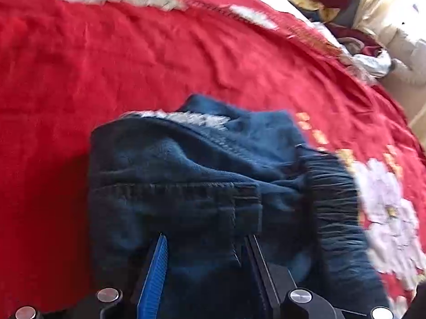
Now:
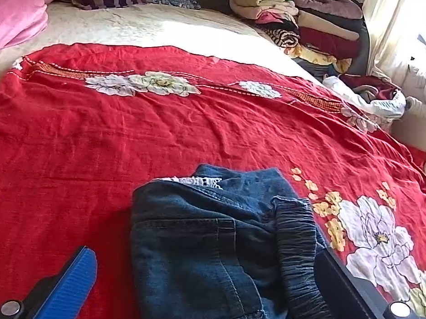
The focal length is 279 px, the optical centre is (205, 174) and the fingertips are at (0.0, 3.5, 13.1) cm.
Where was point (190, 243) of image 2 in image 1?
[193, 224]
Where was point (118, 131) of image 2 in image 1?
[78, 43]
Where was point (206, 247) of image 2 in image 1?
[219, 231]
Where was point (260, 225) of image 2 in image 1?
[288, 185]
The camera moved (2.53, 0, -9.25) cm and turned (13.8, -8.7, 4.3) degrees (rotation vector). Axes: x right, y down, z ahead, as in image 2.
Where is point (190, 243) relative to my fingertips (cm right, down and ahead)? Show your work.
Same point in image 1: (193, 224)
Lens distortion: small
Corrected for the turn = (193, 224) rotated by (-13.8, 8.7, -4.3) degrees = (243, 298)
Shift in y = 298 - 243 = 55 px
Pixels from centre = 298 - 174 = 124 px
Depth = (focal length · move down - pixels from centre · move ahead) / shift = (279 · 0 - 124 · (-9.25)) / 55 = (0 - (-1147)) / 55 = 1147 / 55 = 20.9 cm
Right of the camera = (x - centre x) · depth / focal length = (190 - 205) · 20.9 / 279 = -1.1 cm
Down from the camera = (y - centre y) · depth / focal length = (243 - 174) · 20.9 / 279 = 5.2 cm
Offset = (right, down, depth) - fingertips = (-1.1, 5.2, 20.9) - (0.0, 3.5, 13.1) = (-1.1, 1.7, 7.8) cm
Between the fingers? no
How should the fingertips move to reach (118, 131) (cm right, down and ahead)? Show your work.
Same point in image 1: (78, 43)
Lens distortion: too large to triangulate
Depth ≈ 33.9 cm
Right of the camera ≈ -11.0 cm
Down from the camera ≈ -5.5 cm
Offset = (right, down, depth) - fingertips = (-11.0, -5.5, 33.9) - (0.0, 3.5, 13.1) = (-11.0, -9.0, 20.8) cm
Between the fingers? no
